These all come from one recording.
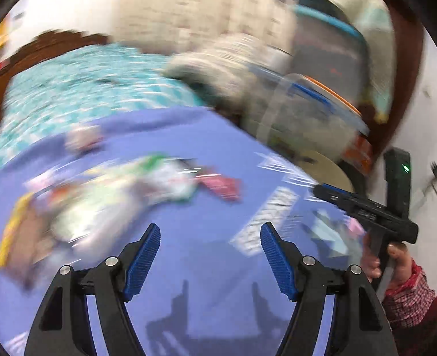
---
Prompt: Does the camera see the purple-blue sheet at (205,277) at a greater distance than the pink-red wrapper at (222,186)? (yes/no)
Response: no

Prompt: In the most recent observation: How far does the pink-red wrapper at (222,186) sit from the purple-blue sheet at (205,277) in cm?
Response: Approximately 14.5 cm.

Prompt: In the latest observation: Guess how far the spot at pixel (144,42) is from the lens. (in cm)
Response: It's roughly 127.8 cm from the lens.

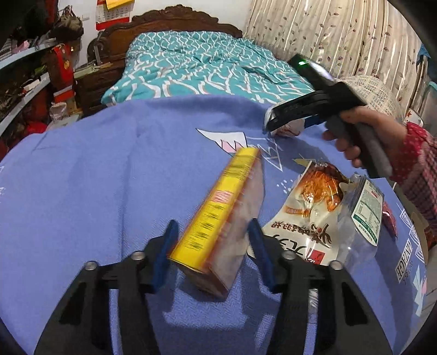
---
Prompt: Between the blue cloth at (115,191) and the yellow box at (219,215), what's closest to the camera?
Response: The yellow box, by the look of it.

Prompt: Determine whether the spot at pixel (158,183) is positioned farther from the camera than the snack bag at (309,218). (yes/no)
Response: yes

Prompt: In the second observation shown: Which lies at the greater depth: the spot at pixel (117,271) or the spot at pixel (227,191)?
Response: It's the spot at pixel (227,191).

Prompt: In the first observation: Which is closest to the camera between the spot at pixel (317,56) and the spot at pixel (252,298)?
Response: The spot at pixel (252,298), by the look of it.

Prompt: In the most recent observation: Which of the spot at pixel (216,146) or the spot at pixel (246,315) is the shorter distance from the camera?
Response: Going with the spot at pixel (246,315).

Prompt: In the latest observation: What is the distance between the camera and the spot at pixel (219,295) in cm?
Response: 10.8 cm or so.

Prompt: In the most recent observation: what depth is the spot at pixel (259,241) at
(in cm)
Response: Estimated at 9.1 cm.

